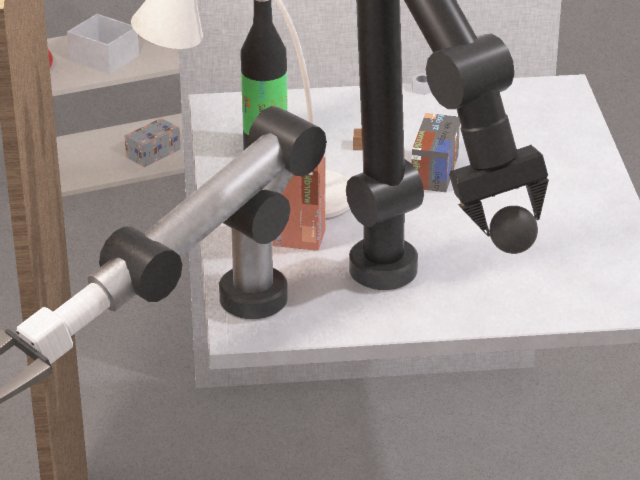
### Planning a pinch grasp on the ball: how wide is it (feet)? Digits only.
0.2

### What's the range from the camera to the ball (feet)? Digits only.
8.5

